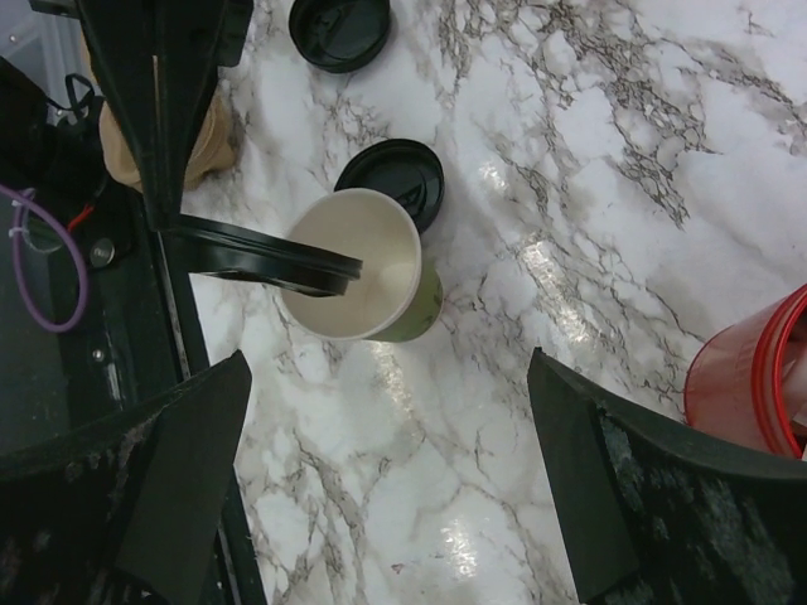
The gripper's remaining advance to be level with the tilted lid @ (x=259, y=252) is 6 cm.
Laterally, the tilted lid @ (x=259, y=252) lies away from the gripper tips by 5 cm to the left.
